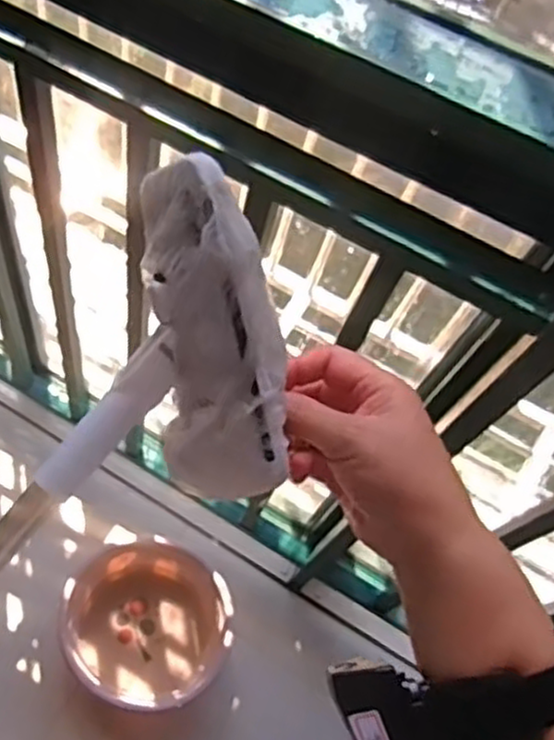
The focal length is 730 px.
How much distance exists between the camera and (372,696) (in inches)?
13.74

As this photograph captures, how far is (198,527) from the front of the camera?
4.464ft

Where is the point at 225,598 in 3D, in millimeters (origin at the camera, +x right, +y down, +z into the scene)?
(-93, 410, 1263)

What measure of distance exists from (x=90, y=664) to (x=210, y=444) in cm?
103.4

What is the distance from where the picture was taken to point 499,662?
1.095 feet

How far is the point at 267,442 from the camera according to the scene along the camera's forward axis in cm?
35.9

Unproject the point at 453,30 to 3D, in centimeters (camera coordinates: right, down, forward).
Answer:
(10.4, -20.9, 52.8)

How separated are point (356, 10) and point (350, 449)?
307 millimetres

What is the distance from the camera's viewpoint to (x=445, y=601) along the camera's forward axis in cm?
35.0

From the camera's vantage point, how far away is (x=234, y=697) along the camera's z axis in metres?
1.25

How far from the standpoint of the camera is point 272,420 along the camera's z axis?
14.11 inches

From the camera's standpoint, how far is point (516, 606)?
33.8cm

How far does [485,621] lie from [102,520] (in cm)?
111.3

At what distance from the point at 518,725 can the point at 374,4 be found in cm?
44.0

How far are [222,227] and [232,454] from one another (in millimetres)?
108

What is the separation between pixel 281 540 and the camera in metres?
1.38

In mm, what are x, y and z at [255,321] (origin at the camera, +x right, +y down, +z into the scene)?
(-13, -21, 348)

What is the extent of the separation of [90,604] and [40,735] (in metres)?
0.25
